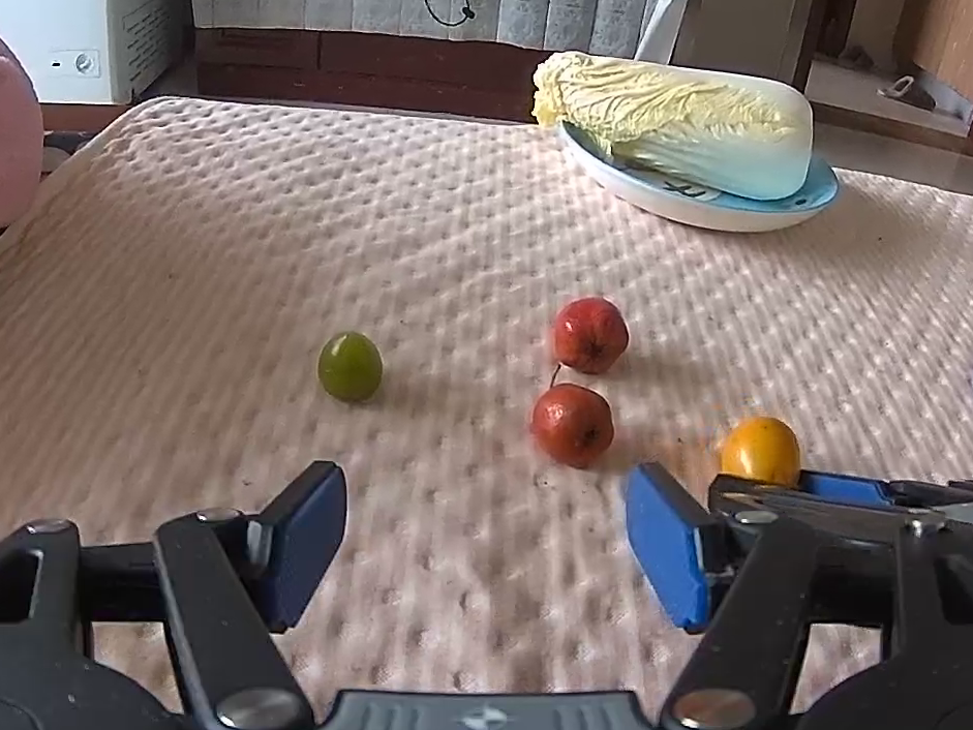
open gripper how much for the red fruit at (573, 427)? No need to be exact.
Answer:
3 centimeters
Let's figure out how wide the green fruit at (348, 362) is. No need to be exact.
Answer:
3 centimeters
